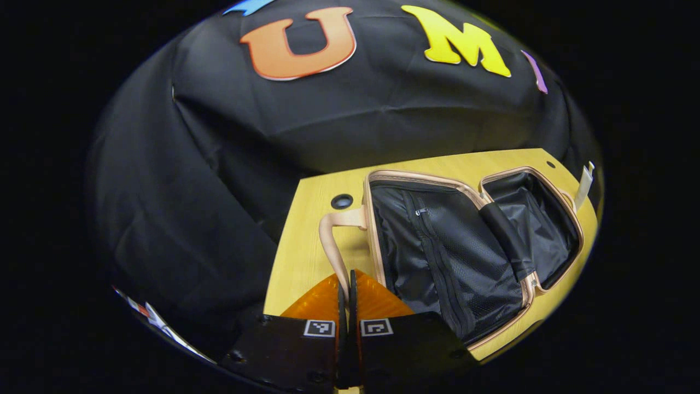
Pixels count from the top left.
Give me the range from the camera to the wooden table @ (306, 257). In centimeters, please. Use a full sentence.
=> The distance between the camera and the wooden table @ (306, 257) comes out to 29.6 centimeters.
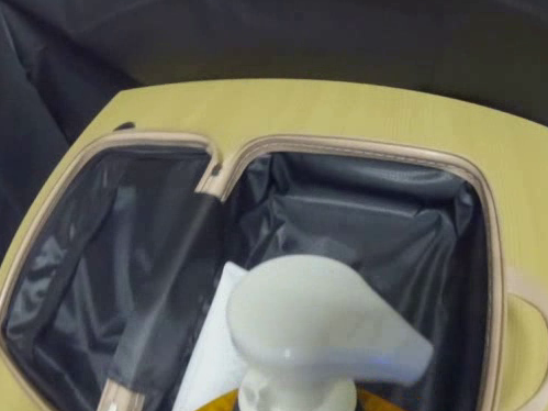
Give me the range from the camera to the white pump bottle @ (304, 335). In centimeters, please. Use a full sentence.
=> The distance between the camera and the white pump bottle @ (304, 335) comes out to 7.5 centimeters.
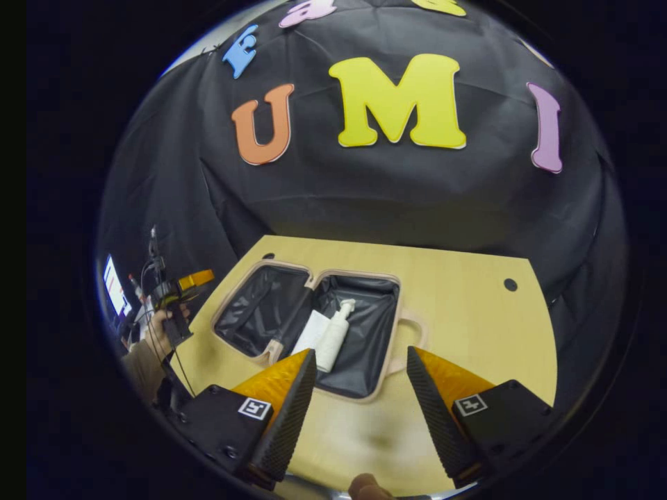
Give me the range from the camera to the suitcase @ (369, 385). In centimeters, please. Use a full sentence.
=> The distance between the camera and the suitcase @ (369, 385) comes out to 33.7 centimeters.
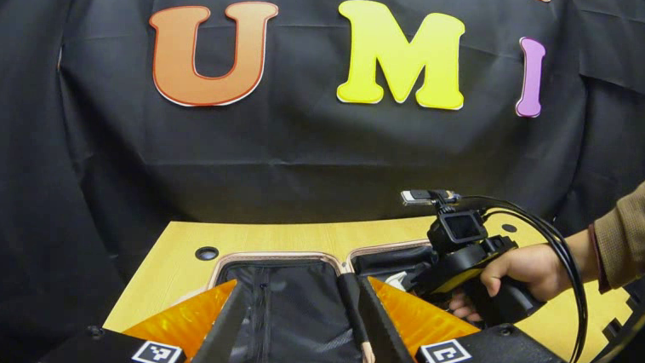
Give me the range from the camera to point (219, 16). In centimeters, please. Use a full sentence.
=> The distance between the camera and point (219, 16) comes out to 48.6 centimeters.
